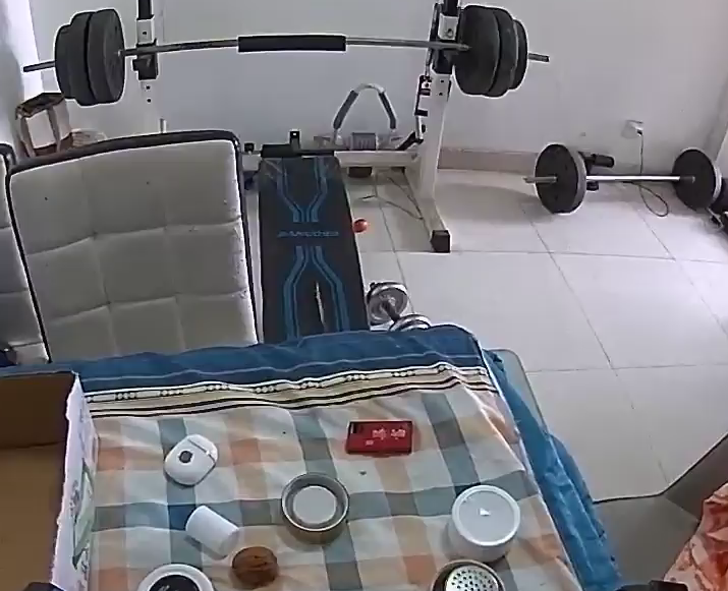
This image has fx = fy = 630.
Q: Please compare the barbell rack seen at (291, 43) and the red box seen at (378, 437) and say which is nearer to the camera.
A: The red box is nearer the lens.
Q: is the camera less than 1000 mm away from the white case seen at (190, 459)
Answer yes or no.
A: Yes.
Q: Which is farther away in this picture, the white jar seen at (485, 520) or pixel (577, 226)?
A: It's pixel (577, 226).
